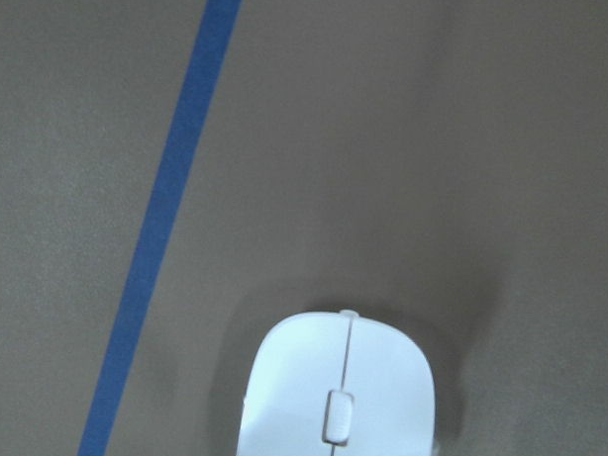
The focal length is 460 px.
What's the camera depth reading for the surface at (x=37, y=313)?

17.5 centimeters

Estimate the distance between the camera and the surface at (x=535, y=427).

15.9 centimeters

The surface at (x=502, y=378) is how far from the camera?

15.6 centimeters

